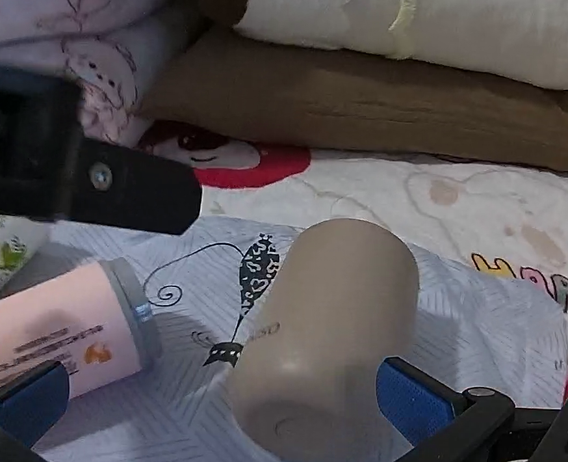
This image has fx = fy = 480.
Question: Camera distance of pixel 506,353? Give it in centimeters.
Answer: Pixel 506,353 is at a depth of 29.2 centimeters.

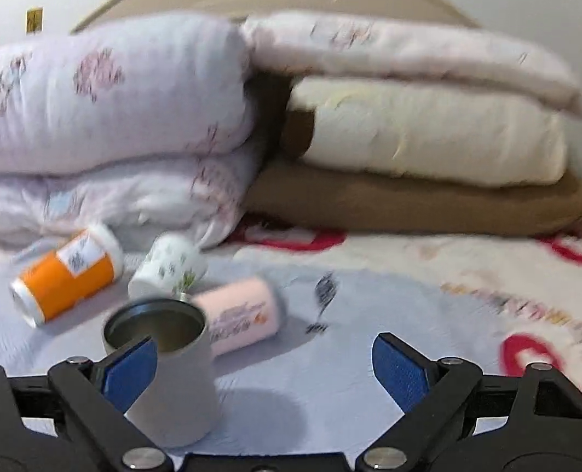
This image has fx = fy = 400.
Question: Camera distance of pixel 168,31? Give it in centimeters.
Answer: Pixel 168,31 is at a depth of 51.3 centimeters.

